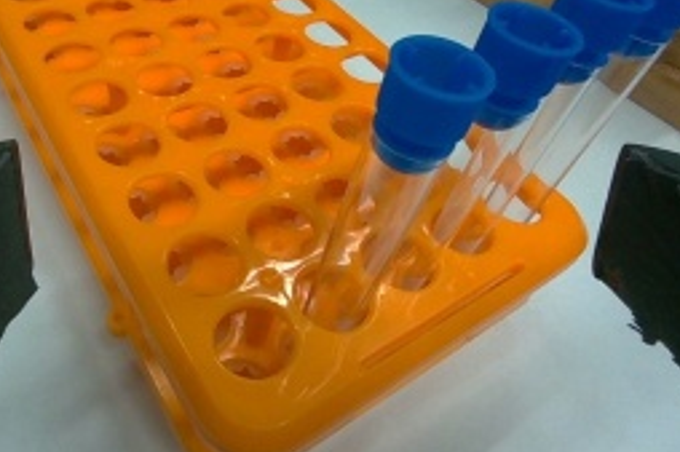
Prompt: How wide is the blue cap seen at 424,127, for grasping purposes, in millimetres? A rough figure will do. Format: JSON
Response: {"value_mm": 15}

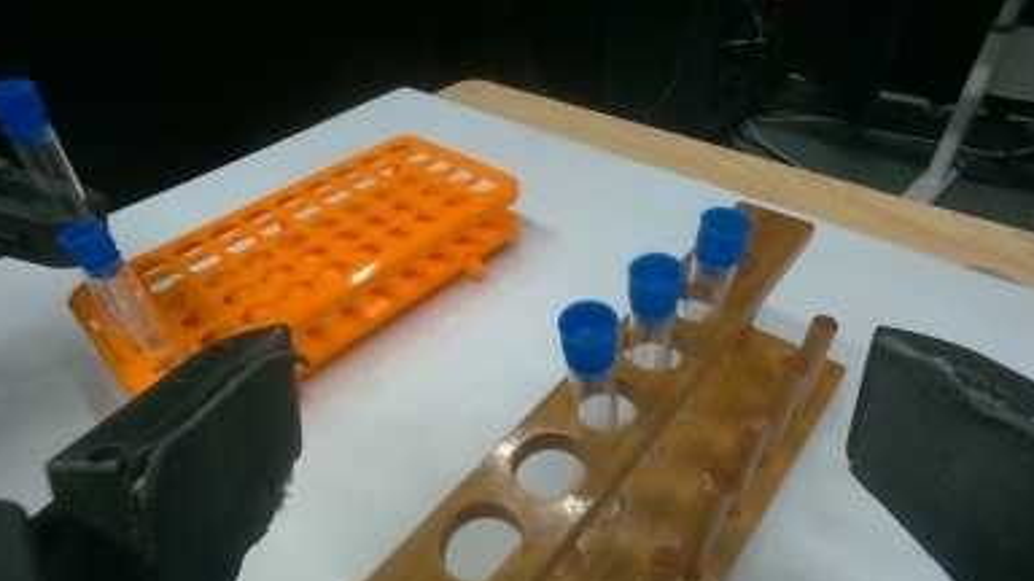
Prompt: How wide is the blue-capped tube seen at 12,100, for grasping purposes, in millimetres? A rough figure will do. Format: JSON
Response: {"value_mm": 14}

